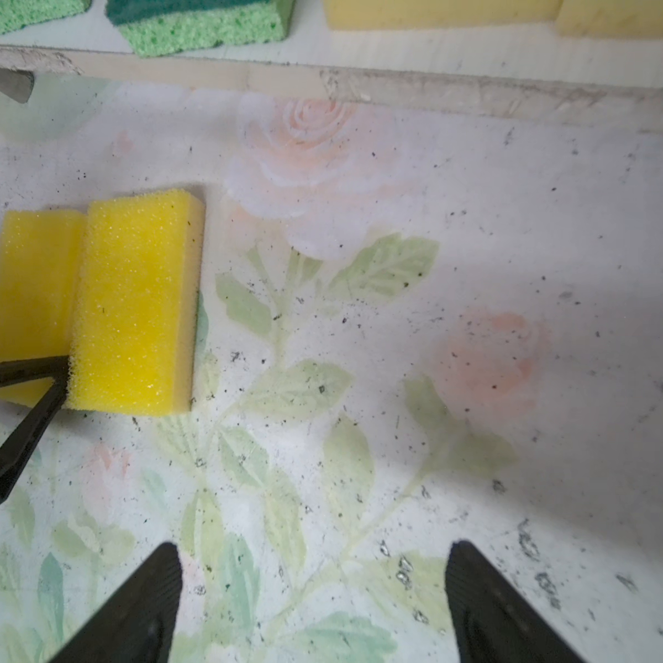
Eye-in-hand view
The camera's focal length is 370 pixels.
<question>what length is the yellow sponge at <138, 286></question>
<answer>Approximately 11.3 centimeters.</answer>
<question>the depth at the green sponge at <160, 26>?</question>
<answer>Approximately 13.7 centimeters.</answer>
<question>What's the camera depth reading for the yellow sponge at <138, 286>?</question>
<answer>Approximately 20.3 centimeters.</answer>
